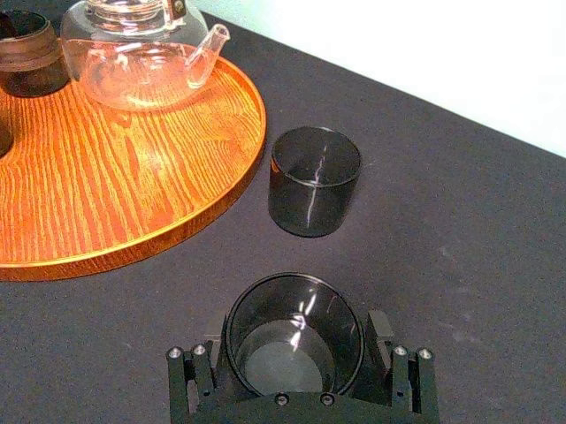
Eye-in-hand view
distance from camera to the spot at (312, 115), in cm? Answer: 37.7 cm
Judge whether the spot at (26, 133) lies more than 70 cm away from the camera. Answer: No
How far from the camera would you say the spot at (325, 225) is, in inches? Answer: 10.4 in
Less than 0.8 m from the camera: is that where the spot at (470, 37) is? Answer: Yes
